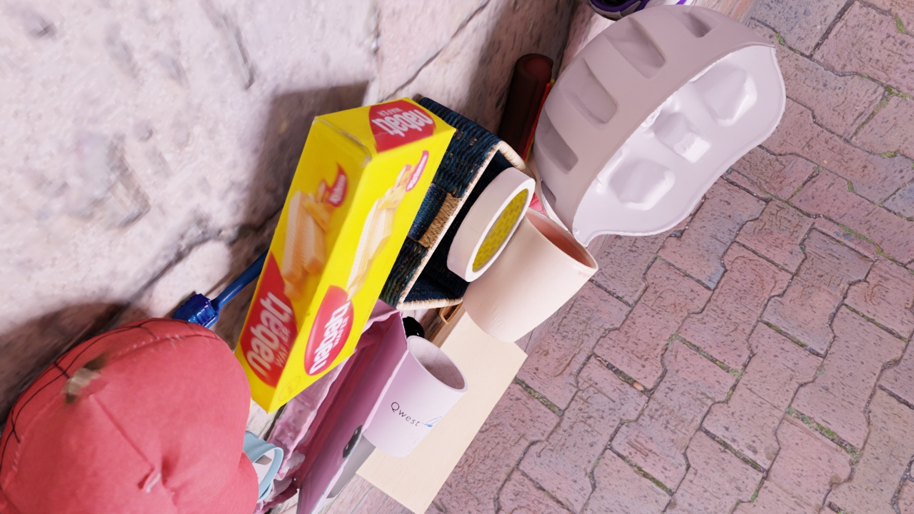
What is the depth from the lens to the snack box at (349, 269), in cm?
40.8
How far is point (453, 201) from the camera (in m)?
0.513
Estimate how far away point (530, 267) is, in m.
0.557
